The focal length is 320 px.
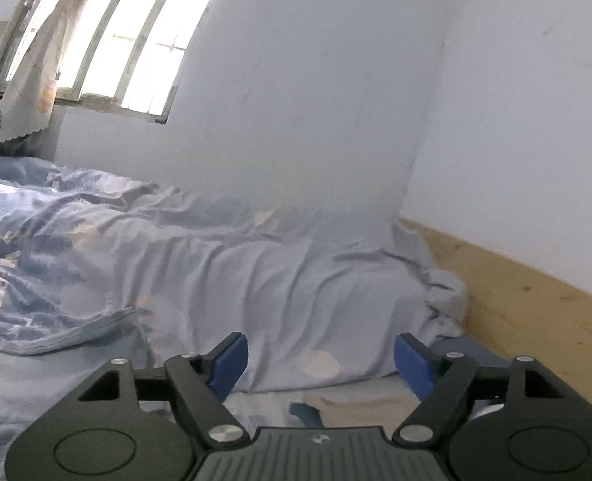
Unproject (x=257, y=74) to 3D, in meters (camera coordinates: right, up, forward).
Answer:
(-0.162, 0.661, 1.160)

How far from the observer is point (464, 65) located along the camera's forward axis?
1.233 meters

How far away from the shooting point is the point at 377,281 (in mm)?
913

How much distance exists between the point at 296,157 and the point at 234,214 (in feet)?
1.311

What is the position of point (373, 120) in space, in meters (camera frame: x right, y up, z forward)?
(0.341, 0.547, 1.363)

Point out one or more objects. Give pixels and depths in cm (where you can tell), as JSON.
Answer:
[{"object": "rumpled light blue duvet", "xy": [217, 278], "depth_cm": 79.0}, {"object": "beige garment", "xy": [359, 408]}]

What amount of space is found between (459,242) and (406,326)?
45.8cm

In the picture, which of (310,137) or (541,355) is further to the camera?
(310,137)

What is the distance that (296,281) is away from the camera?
863 mm

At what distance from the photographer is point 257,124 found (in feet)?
3.979

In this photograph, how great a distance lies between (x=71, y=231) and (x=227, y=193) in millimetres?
651

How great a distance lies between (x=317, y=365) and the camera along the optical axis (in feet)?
2.349

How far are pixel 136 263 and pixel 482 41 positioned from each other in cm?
165.8

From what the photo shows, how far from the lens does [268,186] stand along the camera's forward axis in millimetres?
1283

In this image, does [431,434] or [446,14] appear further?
[446,14]

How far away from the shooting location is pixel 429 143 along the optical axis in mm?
1399

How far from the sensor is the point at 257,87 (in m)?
1.175

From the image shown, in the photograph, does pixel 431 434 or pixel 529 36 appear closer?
pixel 431 434
